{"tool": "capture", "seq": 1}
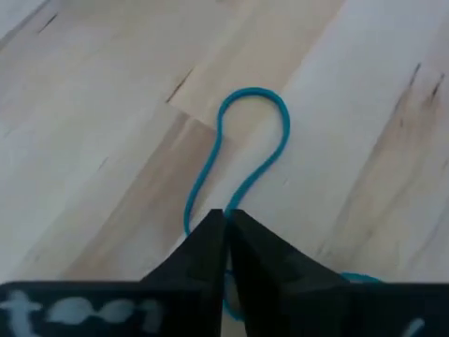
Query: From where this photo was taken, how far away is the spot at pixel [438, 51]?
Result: 13.4 centimeters.
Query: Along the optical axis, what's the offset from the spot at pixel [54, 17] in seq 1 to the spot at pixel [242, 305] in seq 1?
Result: -5.1 centimeters.
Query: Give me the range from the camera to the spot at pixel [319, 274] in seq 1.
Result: 6.4 centimeters.
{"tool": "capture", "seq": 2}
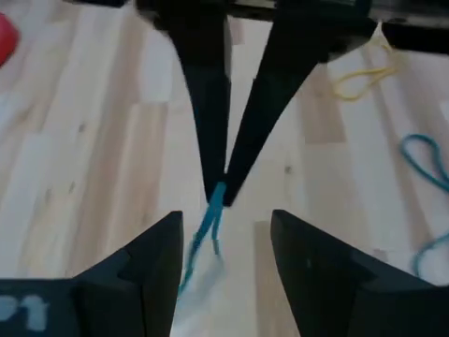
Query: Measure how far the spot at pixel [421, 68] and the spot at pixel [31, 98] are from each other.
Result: 45.7 centimeters.
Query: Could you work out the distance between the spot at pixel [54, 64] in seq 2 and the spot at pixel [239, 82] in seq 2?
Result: 26.7 centimeters.
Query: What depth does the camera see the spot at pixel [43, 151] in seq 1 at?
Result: 11.3 centimeters.
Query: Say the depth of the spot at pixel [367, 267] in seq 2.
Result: 6.7 centimeters.
